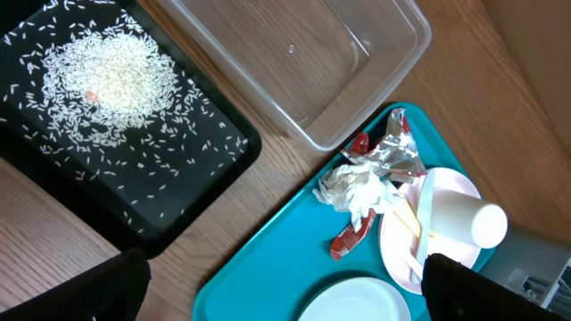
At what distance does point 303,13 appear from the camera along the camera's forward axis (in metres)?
0.37

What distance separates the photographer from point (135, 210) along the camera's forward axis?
0.33 meters

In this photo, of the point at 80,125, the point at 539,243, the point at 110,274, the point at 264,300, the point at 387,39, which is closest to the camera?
the point at 110,274

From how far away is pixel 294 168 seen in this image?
0.38 meters

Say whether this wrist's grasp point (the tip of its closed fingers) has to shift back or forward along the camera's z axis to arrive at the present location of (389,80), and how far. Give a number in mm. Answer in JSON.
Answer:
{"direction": "forward", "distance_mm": 207}

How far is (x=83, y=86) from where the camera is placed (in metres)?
0.30

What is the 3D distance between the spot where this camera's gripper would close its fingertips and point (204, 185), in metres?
0.27

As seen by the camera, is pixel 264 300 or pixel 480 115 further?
pixel 480 115

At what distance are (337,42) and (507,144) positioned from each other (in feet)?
1.10

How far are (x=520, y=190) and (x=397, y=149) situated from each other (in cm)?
28.3

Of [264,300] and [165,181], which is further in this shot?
[264,300]

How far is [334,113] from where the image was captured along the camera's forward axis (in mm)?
373

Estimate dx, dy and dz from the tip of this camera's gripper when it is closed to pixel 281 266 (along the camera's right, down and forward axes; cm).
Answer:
(-0.5, 10.3, 28.2)

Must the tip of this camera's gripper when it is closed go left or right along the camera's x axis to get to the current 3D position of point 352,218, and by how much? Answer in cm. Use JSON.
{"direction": "right", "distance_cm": 7.3}

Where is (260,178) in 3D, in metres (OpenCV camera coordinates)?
(-0.033, 0.022, 0.366)

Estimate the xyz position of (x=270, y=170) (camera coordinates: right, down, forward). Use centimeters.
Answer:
(-2.0, 1.2, 36.9)

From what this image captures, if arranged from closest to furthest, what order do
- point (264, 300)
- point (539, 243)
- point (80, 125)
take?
point (80, 125) → point (264, 300) → point (539, 243)

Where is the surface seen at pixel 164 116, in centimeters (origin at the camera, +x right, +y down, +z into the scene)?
(-13.8, -5.1, 32.7)

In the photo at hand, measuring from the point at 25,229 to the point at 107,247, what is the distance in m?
0.08

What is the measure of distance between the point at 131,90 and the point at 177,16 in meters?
0.10

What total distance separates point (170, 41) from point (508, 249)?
1.833ft

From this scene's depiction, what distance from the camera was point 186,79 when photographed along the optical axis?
1.089 ft

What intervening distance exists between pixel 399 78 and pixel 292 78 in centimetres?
13.2

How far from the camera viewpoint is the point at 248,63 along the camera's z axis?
35.3 cm

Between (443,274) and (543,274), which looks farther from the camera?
(543,274)

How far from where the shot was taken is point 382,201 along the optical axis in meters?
0.37

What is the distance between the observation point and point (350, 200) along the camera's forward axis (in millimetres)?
318
